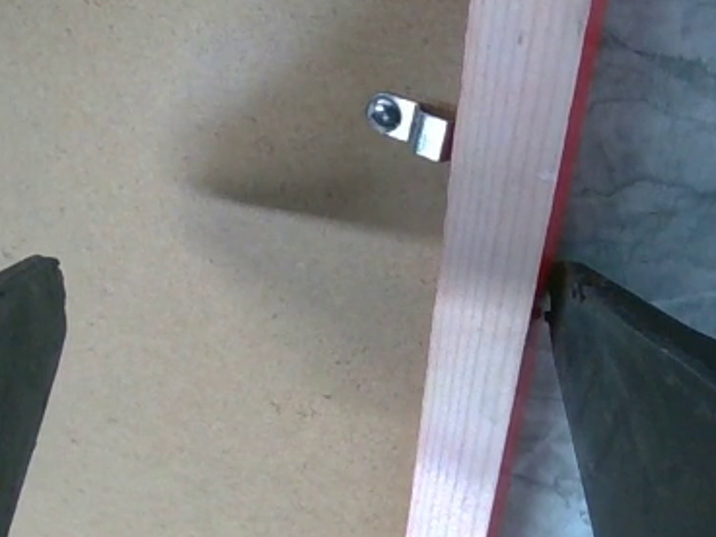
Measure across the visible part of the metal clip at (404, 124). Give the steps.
Physical span: about 1.5 cm
Opposite edges: (366, 115), (451, 137)
Span in the image = sqrt((451 - 366)^2 + (137 - 115)^2) = 88 px
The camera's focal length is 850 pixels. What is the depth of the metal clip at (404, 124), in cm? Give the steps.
Depth = focal length * physical span / span in the image = 850 * 1.5 / 88 = 14.5 cm
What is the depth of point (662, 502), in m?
0.098
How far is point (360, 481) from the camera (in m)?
0.187
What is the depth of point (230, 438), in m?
0.199
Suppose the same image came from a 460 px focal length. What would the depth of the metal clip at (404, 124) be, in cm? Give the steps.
Depth = focal length * physical span / span in the image = 460 * 1.5 / 88 = 7.8 cm
